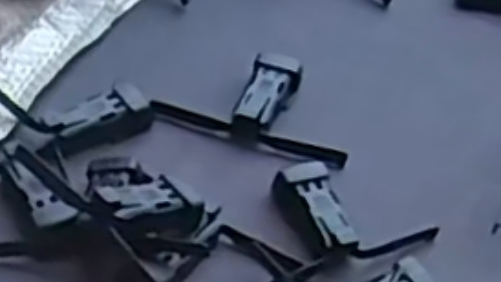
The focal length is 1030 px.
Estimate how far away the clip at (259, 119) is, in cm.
44.4
